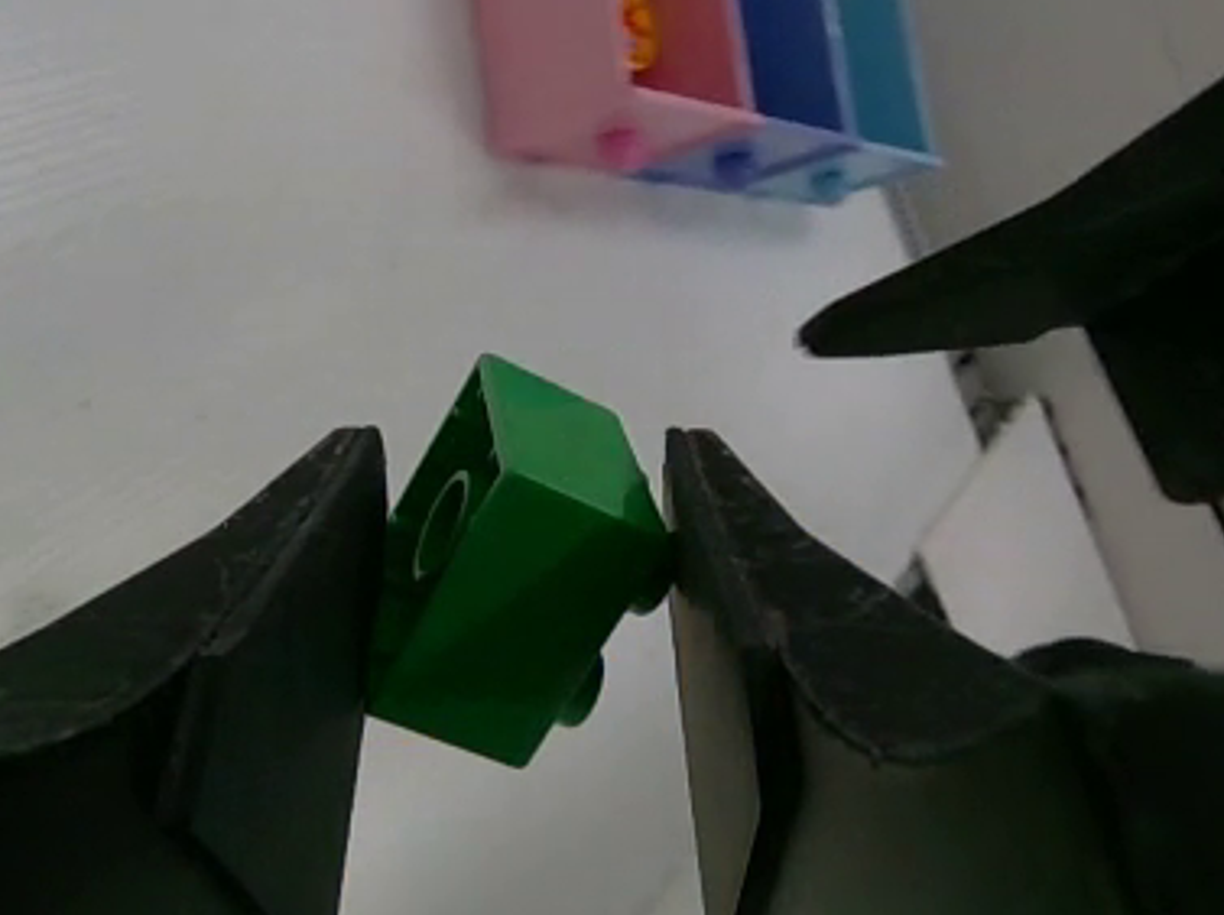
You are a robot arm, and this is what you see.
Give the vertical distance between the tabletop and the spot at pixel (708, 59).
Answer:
Approximately 5.7 cm
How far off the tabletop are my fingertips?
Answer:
Approximately 22.3 cm
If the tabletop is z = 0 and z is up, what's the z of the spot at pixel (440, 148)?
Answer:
Approximately 0.0 cm
